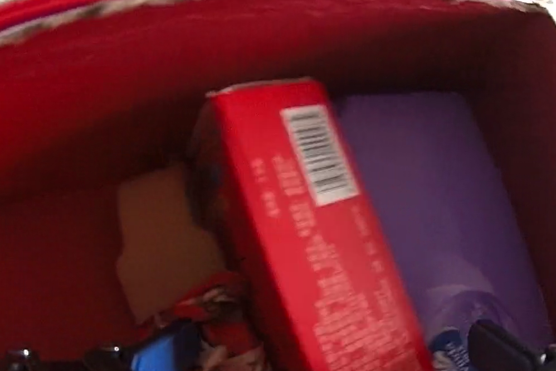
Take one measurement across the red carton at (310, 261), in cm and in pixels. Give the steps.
Physical size ~ 4.7 cm
Opposite edges: (252, 286), (381, 233)
Size in pixels = sqrt((381 - 252)**2 + (286 - 233)**2) = 139 px
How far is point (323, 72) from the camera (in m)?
0.154
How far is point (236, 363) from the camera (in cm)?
13.3
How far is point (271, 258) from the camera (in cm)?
12.4
